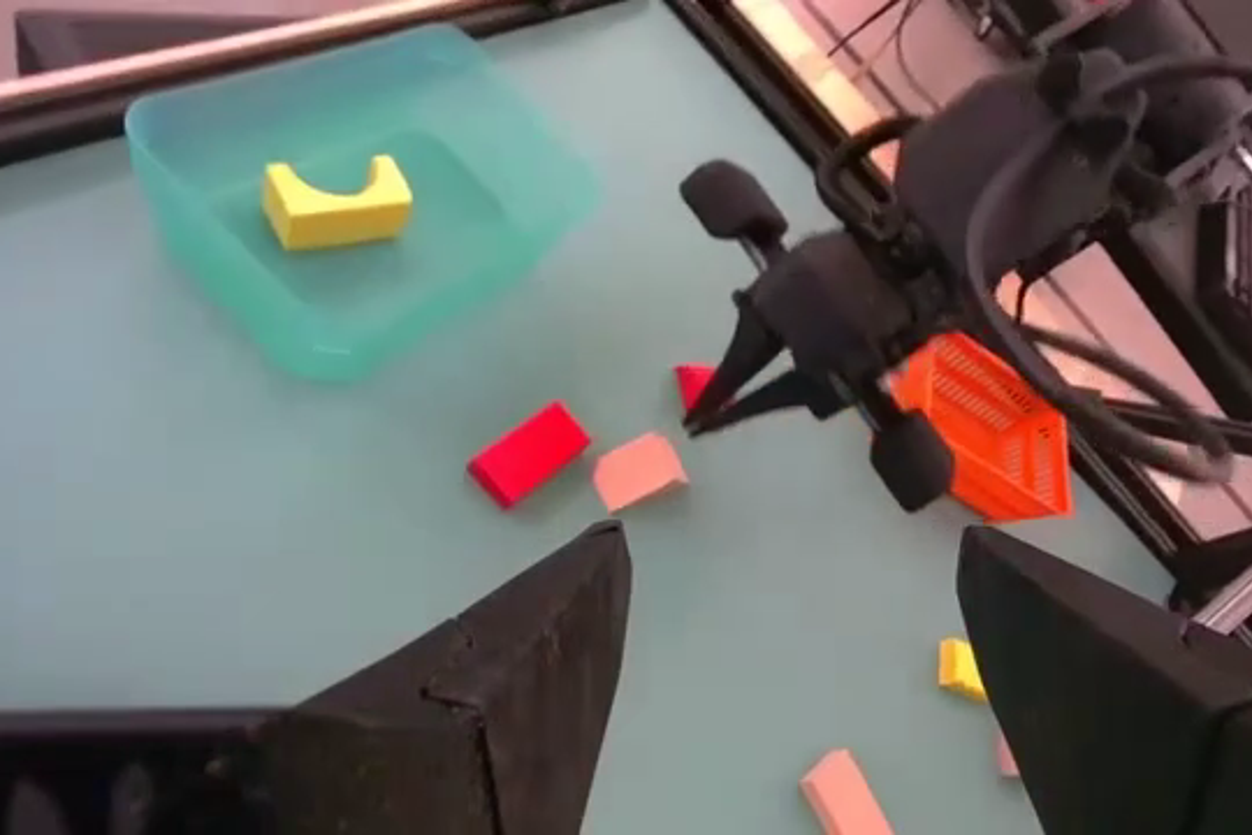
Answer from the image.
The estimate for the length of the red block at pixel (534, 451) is 6.2 centimetres.
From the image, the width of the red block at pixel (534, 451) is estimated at 3.0 centimetres.
